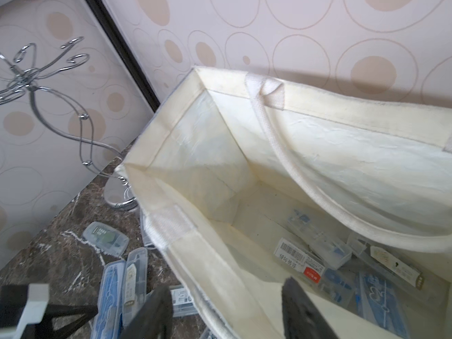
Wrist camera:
**Question:** How far is the canvas bag near <436, 179> from the end of the gripper fingers in metres? No need to be exact.
**Answer:** 0.20 m

